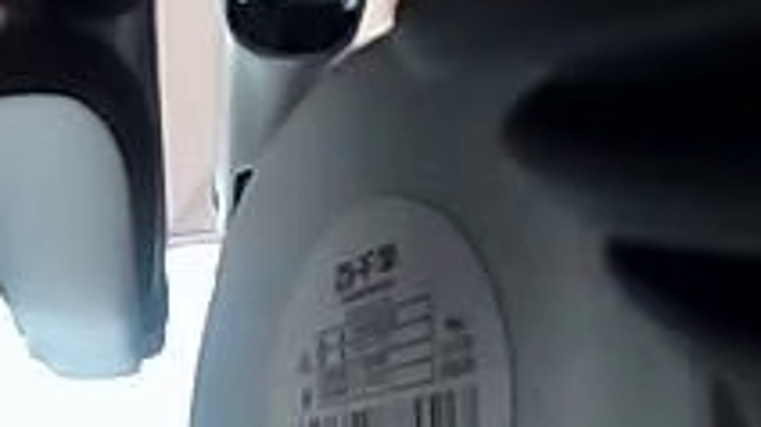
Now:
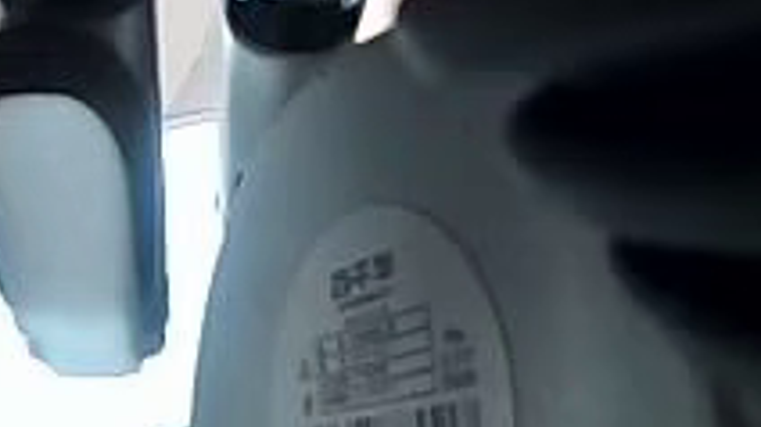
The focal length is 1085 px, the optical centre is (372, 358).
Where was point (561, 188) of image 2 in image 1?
on the gripper
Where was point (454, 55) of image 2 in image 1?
on the gripper
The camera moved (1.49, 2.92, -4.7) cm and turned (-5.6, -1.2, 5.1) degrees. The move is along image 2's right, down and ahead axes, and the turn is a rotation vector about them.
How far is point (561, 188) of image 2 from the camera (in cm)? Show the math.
Match in image 1: it moves with the camera, so can't triangulate
Estimated depth ≈ 7.3 cm
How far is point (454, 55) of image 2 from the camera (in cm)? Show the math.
Match in image 1: it moves with the camera, so can't triangulate
Estimated depth ≈ 7.2 cm
